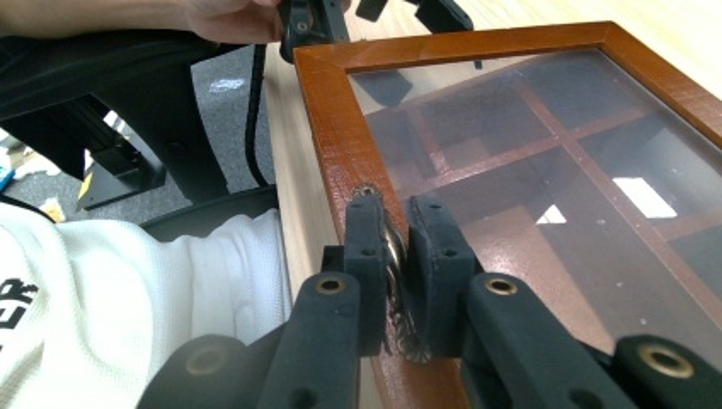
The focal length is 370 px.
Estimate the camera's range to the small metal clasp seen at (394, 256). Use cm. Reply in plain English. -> The small metal clasp seen at (394, 256) sits about 10.0 centimeters away.
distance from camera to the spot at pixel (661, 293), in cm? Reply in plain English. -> It's 13.5 centimeters away.
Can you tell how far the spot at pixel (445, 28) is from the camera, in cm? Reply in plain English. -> It's about 25.7 centimeters away.
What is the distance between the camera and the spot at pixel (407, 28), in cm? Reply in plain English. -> Roughly 36.2 centimeters.
